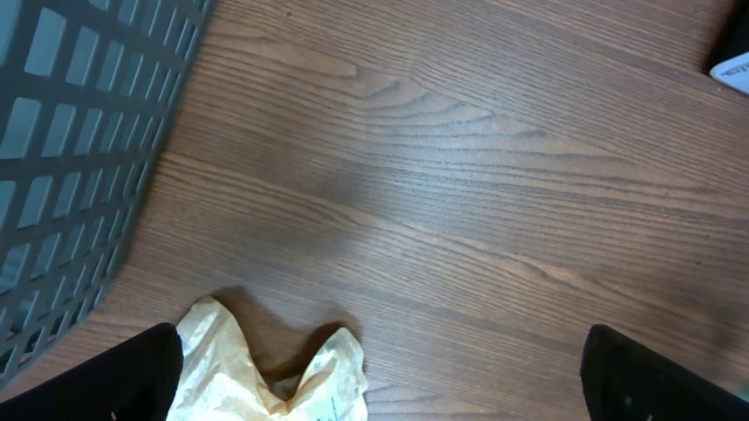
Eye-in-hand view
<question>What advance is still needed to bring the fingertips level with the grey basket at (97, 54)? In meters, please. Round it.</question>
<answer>roughly 0.13 m</answer>
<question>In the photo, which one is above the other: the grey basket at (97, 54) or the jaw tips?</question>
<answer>the grey basket at (97, 54)</answer>
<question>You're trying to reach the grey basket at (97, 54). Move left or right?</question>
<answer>left</answer>
